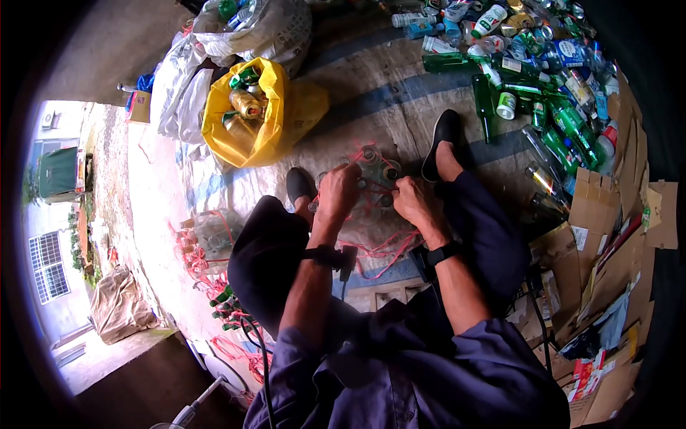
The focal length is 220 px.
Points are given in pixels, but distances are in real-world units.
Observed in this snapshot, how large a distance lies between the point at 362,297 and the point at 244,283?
560mm

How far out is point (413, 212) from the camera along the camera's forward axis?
387 mm

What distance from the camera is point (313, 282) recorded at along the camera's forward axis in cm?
35.0

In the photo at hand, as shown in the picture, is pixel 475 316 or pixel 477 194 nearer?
pixel 475 316

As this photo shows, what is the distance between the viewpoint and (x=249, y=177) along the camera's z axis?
2.749 feet

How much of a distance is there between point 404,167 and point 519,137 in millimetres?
475

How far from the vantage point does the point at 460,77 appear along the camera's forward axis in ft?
2.08

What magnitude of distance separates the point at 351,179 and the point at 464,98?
574 millimetres

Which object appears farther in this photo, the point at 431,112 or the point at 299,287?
the point at 431,112

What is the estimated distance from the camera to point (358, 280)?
805 mm

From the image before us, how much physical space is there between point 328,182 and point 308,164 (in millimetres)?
388

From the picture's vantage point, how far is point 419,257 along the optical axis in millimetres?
382

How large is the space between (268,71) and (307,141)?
12.16 inches

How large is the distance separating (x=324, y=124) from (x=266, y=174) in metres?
0.31

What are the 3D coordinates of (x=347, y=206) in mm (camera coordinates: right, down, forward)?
(-21, -17, 426)

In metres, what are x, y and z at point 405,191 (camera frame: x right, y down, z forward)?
(0.089, -0.044, 0.409)

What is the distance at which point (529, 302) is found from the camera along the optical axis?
53.9cm

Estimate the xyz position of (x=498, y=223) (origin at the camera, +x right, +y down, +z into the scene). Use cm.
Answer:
(25.5, 1.6, 34.0)

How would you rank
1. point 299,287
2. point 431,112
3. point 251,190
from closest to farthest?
point 299,287
point 431,112
point 251,190

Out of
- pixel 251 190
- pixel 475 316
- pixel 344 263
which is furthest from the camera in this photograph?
pixel 251 190

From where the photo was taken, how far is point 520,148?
0.63 meters

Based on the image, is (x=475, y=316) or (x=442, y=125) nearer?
(x=475, y=316)

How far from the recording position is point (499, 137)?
654mm
